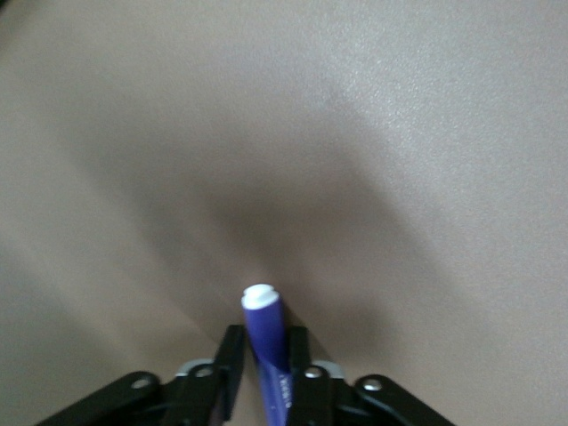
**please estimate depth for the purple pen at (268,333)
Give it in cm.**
approx. 14.3 cm

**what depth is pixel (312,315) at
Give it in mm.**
approx. 150 mm

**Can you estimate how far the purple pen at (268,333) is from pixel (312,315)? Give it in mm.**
approx. 21 mm

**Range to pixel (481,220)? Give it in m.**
approx. 0.133 m

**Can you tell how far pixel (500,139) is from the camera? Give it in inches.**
approx. 5.0 in

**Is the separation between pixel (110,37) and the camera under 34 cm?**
yes

